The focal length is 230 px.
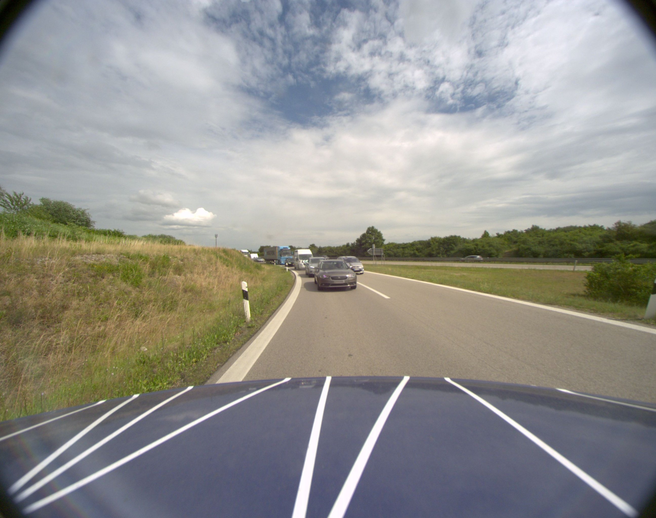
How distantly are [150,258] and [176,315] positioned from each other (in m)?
4.58

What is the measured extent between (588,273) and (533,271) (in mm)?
11175

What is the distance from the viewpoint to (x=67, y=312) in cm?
549

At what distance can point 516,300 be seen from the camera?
307 inches

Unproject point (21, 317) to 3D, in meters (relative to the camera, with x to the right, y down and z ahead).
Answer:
(-6.13, 1.11, 4.58)

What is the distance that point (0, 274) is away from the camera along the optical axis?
5.32m

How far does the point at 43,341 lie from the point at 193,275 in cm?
768

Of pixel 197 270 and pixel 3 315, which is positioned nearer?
pixel 3 315

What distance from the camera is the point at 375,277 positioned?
58.1ft

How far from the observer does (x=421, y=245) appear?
226 feet

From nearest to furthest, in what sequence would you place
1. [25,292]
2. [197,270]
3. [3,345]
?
[3,345], [25,292], [197,270]

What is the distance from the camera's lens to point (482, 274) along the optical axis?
22.1 meters

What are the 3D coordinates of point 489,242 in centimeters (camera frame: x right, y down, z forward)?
(3852, -445, 5537)

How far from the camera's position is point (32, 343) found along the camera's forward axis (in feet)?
14.1

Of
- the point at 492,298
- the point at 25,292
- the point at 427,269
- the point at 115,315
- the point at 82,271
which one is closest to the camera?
the point at 25,292

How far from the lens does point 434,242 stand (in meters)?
68.1

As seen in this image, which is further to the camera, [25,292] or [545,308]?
[545,308]

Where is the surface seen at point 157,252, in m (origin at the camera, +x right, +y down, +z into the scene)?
(-9.17, -0.48, 12.32)

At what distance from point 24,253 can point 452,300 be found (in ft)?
45.0

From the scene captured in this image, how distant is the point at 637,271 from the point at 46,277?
21.4 metres

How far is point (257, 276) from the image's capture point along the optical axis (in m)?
19.9

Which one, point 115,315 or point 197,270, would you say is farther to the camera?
point 197,270

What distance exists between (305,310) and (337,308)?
1066 millimetres
